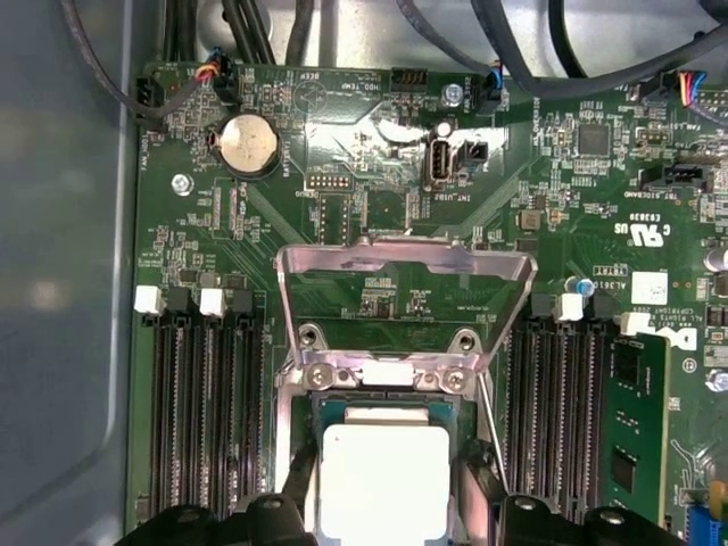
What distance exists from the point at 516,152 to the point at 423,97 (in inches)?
1.54

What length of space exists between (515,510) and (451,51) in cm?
11.6

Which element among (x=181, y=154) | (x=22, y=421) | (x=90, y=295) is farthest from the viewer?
(x=181, y=154)

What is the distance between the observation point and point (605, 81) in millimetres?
153

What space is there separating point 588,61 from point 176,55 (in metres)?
0.161

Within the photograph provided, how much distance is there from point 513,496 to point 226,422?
0.319ft

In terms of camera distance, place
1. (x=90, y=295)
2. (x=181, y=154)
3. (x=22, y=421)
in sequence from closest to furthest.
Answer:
(x=22, y=421) → (x=90, y=295) → (x=181, y=154)

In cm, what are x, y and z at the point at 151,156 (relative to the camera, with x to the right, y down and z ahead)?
(-7.5, -4.4, 15.9)

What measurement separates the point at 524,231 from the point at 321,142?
0.262ft

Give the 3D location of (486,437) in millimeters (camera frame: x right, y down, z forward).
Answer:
(45, 58, 164)

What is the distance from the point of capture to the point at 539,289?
162 mm

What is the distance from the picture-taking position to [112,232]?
0.150 metres

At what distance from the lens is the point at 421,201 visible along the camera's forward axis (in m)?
0.162

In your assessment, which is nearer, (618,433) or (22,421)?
(22,421)

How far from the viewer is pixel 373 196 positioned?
16.1cm

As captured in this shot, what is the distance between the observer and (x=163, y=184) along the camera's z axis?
16.0 centimetres

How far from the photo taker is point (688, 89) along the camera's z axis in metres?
0.144

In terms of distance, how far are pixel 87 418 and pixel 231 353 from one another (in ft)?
0.156

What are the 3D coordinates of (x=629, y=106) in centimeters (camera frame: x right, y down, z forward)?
(9.8, -6.3, 16.3)

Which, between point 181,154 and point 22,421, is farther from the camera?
point 181,154

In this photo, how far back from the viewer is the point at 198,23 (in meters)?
0.176

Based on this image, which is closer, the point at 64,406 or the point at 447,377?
the point at 64,406

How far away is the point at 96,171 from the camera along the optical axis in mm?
140
